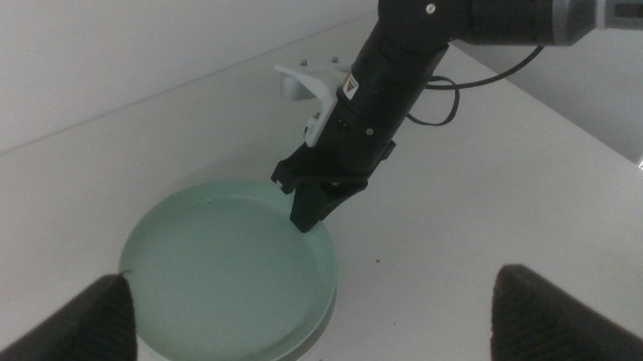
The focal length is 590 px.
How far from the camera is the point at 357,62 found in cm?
42.9

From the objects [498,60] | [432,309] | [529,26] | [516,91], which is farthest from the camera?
[498,60]

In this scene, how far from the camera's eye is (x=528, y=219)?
2.134 ft

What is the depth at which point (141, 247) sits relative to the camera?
52.7 centimetres

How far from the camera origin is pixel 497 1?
0.35 m

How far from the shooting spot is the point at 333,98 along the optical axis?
45.0cm

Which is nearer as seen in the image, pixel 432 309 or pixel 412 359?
pixel 412 359

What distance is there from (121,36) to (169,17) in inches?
2.38

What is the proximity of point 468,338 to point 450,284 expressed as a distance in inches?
2.27

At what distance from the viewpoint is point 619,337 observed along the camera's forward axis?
89mm

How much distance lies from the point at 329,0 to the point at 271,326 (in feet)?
1.68

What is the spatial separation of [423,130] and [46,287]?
0.46m

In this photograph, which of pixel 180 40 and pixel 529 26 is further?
pixel 180 40

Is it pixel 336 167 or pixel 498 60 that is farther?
pixel 498 60

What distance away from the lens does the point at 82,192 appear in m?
0.61

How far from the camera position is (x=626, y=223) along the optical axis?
660 millimetres

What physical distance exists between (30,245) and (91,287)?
0.52m

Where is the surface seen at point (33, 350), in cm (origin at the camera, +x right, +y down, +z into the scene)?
(-4.2, 2.5, 8.5)

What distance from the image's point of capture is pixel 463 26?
36.8 centimetres

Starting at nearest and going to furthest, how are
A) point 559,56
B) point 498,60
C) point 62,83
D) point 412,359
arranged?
1. point 412,359
2. point 62,83
3. point 559,56
4. point 498,60

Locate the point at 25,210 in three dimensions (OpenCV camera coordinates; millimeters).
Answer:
(-301, 30, 590)

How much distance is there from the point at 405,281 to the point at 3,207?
0.41 m

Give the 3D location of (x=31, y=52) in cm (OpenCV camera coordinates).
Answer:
(-29.2, -12.9, 58.1)
